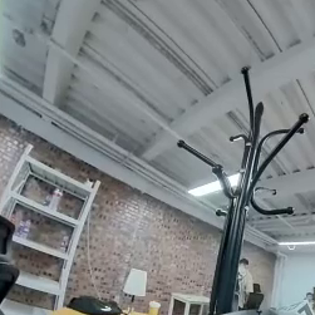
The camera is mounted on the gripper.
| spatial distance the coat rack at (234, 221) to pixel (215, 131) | 226 centimeters. |
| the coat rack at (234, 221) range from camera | 38 centimeters. |
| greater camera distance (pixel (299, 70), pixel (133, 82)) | Pixel (133, 82). |
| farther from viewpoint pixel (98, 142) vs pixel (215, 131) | Pixel (98, 142). |
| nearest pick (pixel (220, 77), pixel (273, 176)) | Pixel (220, 77). |
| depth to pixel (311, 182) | 202 centimeters. |
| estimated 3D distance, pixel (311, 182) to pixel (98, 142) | 314 centimeters. |
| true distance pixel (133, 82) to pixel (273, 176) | 240 centimeters. |
